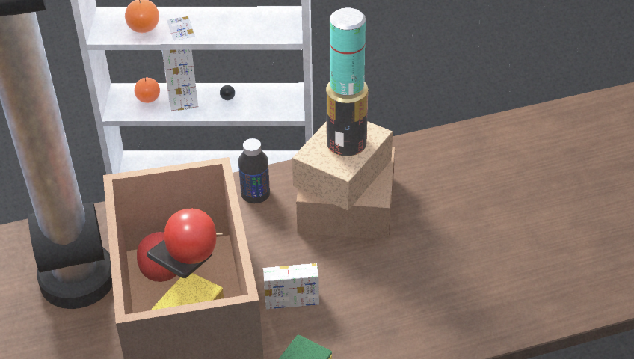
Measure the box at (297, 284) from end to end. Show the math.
Real size ≈ 8.3 cm
Opposite edges: (265, 288), (318, 283)
Size in the image = sqrt((318 - 265)^2 + (288 - 283)^2) = 53 px
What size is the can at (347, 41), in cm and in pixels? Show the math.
Real size ≈ 13.8 cm
Opposite edges: (347, 8), (347, 95)
Size in the image = 95 - 8 = 87 px
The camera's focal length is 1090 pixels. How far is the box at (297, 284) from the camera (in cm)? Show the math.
Distance from the camera = focal length * real size / size in the image = 1090 * 8.3 / 53 = 170.7 cm
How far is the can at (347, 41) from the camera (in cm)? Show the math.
Distance from the camera = focal length * real size / size in the image = 1090 * 13.8 / 87 = 172.9 cm
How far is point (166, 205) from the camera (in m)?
1.77
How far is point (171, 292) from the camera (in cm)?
171.9
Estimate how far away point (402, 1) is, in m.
3.57
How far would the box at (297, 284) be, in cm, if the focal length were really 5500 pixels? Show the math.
Distance from the camera = focal length * real size / size in the image = 5500 * 8.3 / 53 = 861.3 cm
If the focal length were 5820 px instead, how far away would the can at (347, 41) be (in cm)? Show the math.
Distance from the camera = focal length * real size / size in the image = 5820 * 13.8 / 87 = 923.2 cm
